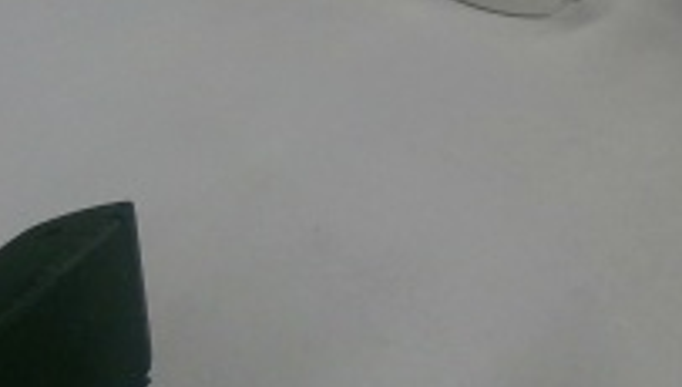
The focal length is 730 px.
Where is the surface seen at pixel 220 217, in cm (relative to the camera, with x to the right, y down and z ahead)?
(-3.3, 0.7, 21.0)

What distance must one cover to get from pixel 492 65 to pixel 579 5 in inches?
3.26

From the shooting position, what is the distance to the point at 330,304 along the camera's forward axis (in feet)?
0.641

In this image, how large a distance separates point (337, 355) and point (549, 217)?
0.089 meters

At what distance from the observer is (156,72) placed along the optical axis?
249 millimetres

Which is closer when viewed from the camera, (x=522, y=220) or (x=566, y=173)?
(x=522, y=220)

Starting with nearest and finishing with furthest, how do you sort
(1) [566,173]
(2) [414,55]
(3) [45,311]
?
(3) [45,311] → (1) [566,173] → (2) [414,55]

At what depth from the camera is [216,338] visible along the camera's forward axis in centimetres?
18.3

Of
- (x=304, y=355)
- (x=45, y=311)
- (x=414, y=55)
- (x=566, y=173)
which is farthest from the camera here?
(x=414, y=55)

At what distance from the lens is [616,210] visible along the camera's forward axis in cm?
23.8

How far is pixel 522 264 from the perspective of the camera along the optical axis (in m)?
0.215

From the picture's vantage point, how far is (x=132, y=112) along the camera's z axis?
23.4cm

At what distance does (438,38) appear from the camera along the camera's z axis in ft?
0.961

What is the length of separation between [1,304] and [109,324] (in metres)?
0.014

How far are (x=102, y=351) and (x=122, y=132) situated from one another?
156 mm

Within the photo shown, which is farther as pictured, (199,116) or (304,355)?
(199,116)

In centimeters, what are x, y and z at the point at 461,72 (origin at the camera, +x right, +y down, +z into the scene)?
(4.7, -4.7, 27.9)

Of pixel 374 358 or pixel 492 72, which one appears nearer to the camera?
pixel 374 358

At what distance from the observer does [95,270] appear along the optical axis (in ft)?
0.262

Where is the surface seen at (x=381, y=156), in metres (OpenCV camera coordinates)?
(0.014, -0.012, 0.238)

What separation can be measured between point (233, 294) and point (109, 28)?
4.72 inches

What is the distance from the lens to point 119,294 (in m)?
0.084

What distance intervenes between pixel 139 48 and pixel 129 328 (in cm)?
18.8
